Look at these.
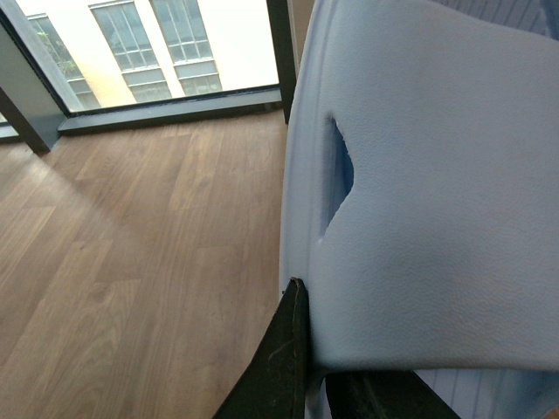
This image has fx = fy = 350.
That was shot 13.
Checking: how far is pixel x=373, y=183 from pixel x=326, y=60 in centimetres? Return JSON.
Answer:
{"value_cm": 3.8}
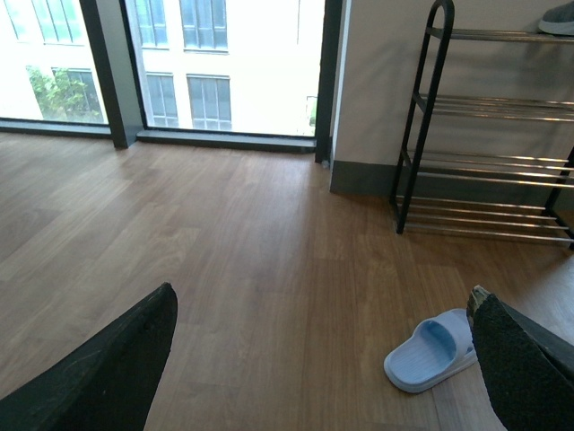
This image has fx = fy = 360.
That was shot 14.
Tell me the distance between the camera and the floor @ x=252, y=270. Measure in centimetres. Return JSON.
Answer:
{"value_cm": 88.7}
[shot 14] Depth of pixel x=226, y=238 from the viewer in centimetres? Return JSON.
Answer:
{"value_cm": 100.5}
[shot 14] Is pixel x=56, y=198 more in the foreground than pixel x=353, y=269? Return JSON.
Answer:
{"value": false}
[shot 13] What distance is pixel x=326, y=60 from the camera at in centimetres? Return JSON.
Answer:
{"value_cm": 8.8}
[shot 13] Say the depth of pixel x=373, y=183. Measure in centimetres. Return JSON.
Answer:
{"value_cm": 7.0}
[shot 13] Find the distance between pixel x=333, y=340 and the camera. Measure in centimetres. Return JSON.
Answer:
{"value_cm": 6.8}
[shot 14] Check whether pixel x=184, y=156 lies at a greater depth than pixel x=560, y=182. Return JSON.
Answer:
{"value": true}
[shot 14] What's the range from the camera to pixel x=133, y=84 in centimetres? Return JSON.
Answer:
{"value_cm": 156.0}
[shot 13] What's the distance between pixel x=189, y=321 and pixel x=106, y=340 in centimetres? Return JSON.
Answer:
{"value_cm": 16.3}
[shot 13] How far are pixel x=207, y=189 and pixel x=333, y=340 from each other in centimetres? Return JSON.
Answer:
{"value_cm": 85.4}
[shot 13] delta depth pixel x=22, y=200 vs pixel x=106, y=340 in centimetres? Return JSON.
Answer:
{"value_cm": 35.0}
